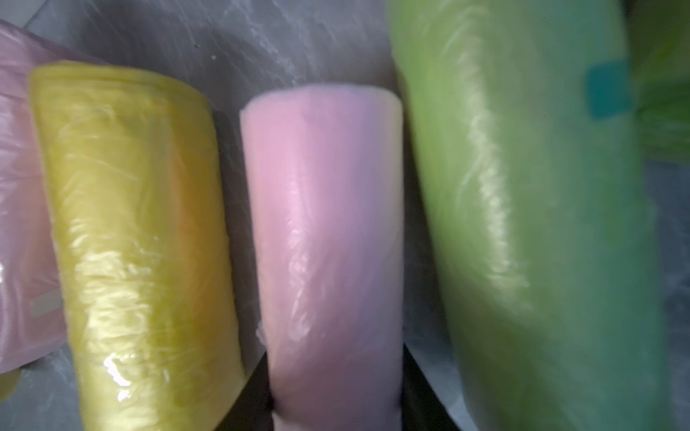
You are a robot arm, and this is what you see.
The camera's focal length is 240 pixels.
deeper of the spot at (x=236, y=371) and the spot at (x=76, y=253)	spot at (x=236, y=371)
the spot at (x=112, y=228) camera range (cm)	7.0
measured distance the spot at (x=76, y=253) to the spot at (x=112, y=228) (cm)	1.3
